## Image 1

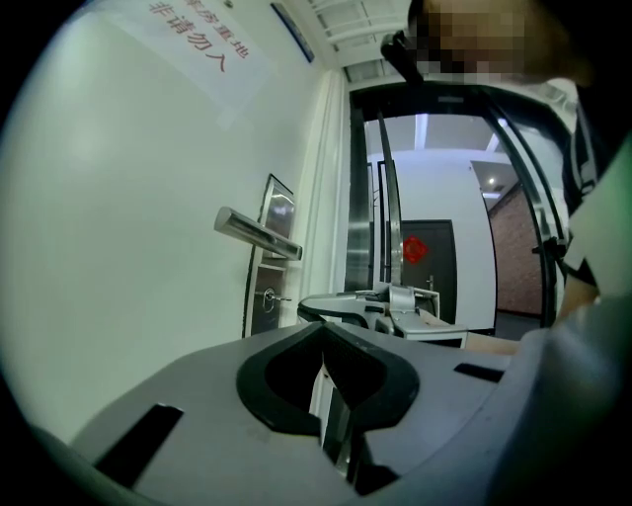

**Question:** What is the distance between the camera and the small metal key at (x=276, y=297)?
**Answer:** 9.4 inches

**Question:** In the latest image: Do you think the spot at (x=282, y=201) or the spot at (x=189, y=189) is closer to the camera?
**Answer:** The spot at (x=189, y=189)

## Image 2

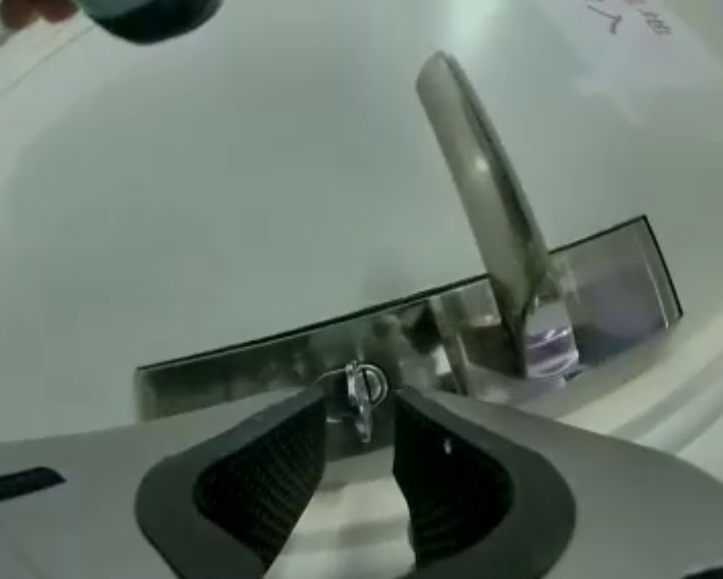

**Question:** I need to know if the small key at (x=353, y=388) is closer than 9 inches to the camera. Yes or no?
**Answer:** Yes

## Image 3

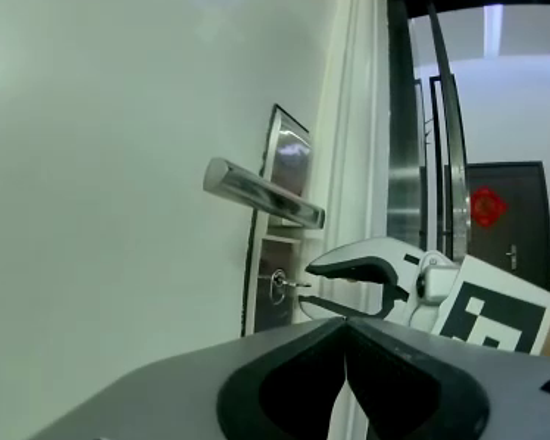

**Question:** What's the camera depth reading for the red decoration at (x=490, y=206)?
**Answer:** 114.7 inches

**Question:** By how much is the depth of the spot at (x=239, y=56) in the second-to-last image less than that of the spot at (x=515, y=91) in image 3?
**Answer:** 72.1 inches

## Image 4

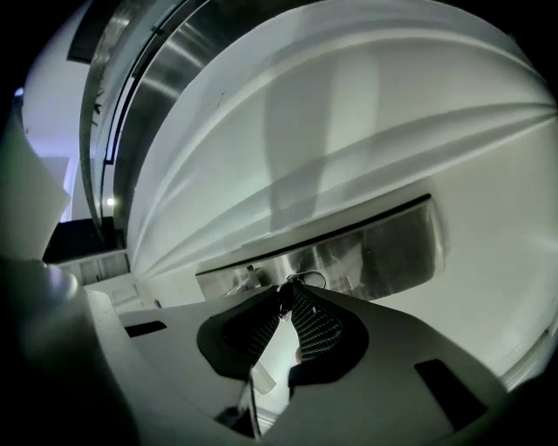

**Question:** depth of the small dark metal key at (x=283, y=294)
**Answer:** 4.0 inches

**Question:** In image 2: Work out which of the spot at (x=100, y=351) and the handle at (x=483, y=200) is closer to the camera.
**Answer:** The handle at (x=483, y=200)

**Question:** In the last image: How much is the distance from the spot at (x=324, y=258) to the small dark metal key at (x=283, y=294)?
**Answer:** 1.8 inches

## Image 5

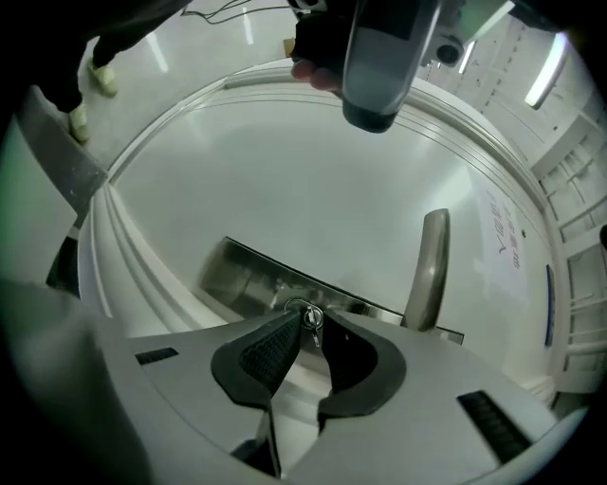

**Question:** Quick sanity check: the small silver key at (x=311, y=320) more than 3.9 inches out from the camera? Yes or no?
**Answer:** Yes

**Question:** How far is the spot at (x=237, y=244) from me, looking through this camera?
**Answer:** 6.3 inches

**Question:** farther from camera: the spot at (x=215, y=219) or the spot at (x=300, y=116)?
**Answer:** The spot at (x=300, y=116)

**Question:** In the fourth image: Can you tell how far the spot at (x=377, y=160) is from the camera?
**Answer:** 2.5 inches

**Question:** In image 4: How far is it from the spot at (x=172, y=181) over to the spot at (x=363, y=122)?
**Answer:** 6.9 inches

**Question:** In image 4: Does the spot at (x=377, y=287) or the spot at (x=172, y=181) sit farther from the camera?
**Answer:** The spot at (x=172, y=181)

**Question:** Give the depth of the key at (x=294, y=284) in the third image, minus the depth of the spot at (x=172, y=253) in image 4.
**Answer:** 3.8 inches

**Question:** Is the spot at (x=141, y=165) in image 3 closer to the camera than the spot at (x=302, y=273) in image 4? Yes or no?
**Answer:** No

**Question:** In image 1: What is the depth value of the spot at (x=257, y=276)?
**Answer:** 8.2 inches

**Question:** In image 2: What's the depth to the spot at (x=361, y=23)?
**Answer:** 7.8 inches

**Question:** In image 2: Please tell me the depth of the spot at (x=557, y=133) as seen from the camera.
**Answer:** 6.9 inches

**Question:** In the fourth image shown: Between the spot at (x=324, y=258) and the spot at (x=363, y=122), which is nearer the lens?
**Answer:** The spot at (x=363, y=122)

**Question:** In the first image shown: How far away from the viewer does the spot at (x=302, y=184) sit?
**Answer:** 12.5 inches

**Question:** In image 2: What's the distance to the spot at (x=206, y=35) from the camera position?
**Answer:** 8.3 inches

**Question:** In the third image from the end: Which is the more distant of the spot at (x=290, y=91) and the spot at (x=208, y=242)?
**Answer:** The spot at (x=290, y=91)

